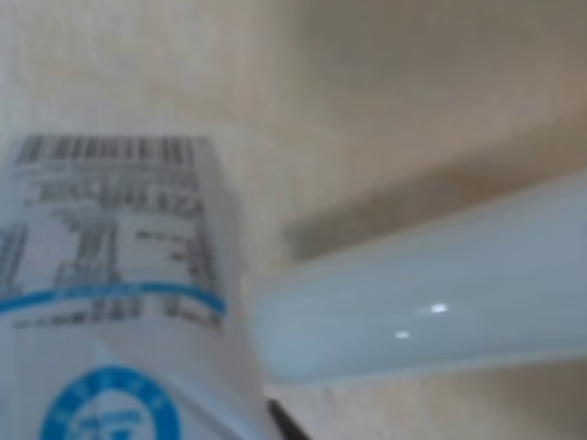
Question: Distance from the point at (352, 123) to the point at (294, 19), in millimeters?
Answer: 38 millimeters.

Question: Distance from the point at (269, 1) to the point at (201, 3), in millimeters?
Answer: 32 millimeters.

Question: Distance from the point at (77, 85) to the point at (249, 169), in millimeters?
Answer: 109 millimeters.

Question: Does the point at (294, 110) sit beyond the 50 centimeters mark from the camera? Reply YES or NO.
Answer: NO.

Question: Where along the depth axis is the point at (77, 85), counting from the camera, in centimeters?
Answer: 35.0 centimeters.

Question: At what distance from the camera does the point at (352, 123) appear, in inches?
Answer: 9.7 inches.

